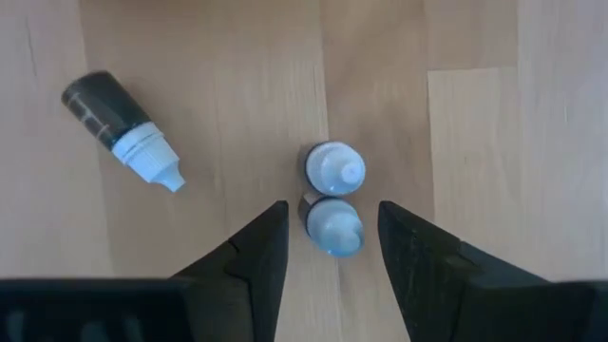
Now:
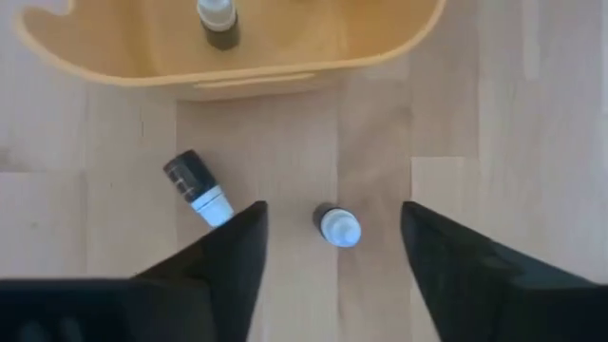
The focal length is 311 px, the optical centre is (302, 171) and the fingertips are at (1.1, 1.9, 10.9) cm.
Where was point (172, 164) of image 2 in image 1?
[72, 92]
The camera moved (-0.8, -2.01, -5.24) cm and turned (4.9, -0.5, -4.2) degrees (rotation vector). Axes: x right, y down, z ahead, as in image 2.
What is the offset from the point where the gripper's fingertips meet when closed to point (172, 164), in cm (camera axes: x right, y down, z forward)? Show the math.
In image 1: (72, 92)
Lens distortion: small
Without the rotation = (72, 92) rotated by (-4.9, 0.5, 4.2) degrees = (86, 104)
Parallax in x = 86 - 172 = -86 px
Pixels from centre = 86 - 302 = -216 px
Depth = (focal length * move right - pixels from centre * move ahead) / parallax = (311 * (-0.8) - (-216) * (-5.24)) / (-86) = (-248.8 - 1131.84) / (-86) = -1380.64 / (-86) = 16.1 cm
Right of the camera = (x - centre x) * depth / focal length = (172 - 302) * 16.1 / 311 = -6.7 cm
Down from the camera = (y - centre y) * depth / focal length = (164 - 171) * 16.1 / 311 = -0.4 cm
From the fingertips = (right, down, depth) - fingertips = (-6.7, -0.4, 16.1) - (1.1, 1.9, 10.9) = (-7.8, -2.3, 5.2) cm
Between the fingers? no
